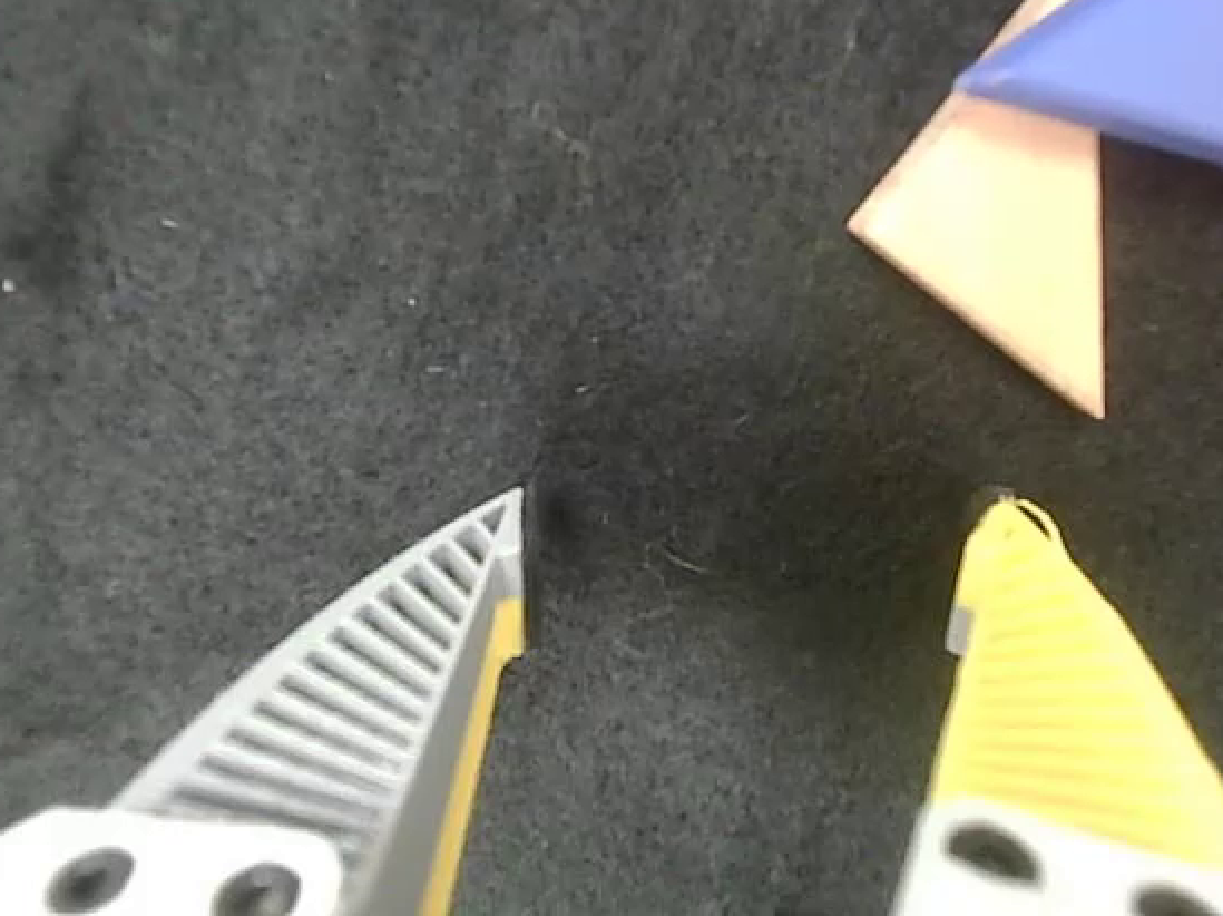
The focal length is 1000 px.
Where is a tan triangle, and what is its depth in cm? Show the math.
Location: (1010, 257)
Endpoints: (971, 323), (1097, 161)
Size in pixels = √((1097 − 971)² + (323 − 161)²) = 205 px
True size ≈ 2.2 cm
Depth = focal length × true size ÷ size in pixels = 1000 × 2.2 ÷ 205 = 10.7 cm
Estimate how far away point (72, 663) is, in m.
0.14
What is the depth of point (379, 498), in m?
0.13
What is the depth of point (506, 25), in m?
0.11
